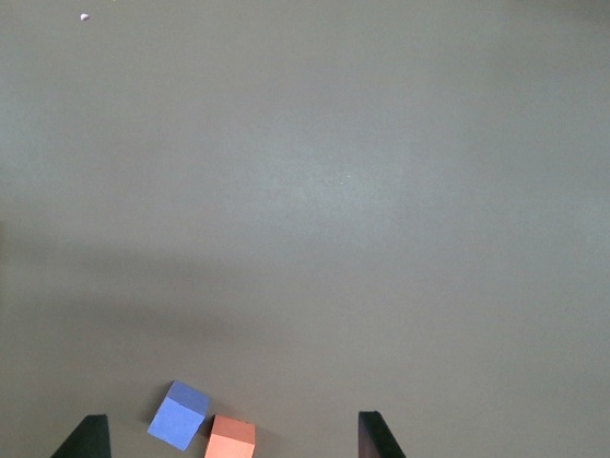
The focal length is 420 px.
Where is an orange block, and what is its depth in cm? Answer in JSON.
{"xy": [232, 442], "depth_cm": 57.8}
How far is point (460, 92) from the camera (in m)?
0.586
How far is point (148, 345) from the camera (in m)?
0.613
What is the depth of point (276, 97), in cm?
57.9
